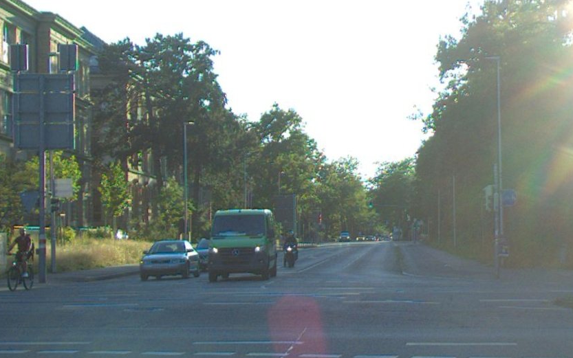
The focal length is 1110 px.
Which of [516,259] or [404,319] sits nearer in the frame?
[404,319]

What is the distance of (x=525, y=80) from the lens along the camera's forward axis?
43.9 meters

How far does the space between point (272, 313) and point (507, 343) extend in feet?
22.4

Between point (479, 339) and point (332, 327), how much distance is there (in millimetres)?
3231

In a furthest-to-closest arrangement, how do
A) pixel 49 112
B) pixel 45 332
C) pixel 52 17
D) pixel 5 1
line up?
pixel 52 17 > pixel 5 1 > pixel 49 112 > pixel 45 332

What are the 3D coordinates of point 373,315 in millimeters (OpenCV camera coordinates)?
(1566, 2357, 20000)

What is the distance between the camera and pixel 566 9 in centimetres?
4556

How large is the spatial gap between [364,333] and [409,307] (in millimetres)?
5185

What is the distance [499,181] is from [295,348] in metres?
33.6

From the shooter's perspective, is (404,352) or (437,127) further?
(437,127)

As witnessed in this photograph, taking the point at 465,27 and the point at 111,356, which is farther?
the point at 465,27

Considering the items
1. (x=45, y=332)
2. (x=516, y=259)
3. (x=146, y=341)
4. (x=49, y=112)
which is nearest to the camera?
(x=146, y=341)

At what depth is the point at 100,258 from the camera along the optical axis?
55859mm

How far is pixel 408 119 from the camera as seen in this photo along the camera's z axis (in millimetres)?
51934

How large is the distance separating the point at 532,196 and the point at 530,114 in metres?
5.82

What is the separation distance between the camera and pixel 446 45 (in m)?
52.5

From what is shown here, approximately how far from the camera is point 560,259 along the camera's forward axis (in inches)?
1714

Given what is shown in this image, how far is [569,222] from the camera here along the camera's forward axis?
43694mm

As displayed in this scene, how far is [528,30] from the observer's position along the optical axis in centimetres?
4856

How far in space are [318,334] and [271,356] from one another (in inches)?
115

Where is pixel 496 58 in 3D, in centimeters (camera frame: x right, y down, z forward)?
(898, -495, 4730)

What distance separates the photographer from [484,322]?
18404 mm

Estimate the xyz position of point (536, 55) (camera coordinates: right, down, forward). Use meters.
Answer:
(11.06, -5.26, 48.51)
